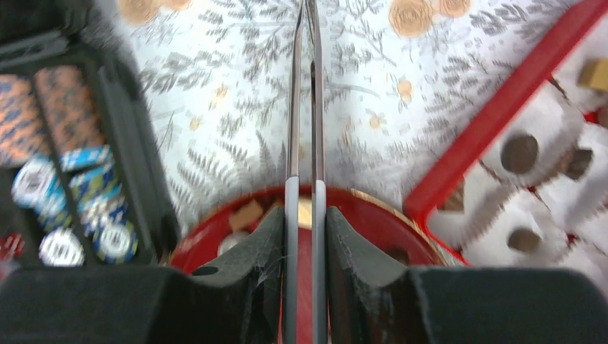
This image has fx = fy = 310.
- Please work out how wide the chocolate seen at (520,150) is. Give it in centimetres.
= 3.1
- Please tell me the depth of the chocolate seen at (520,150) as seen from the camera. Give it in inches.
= 10.8
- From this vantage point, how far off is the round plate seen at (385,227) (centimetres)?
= 30.5
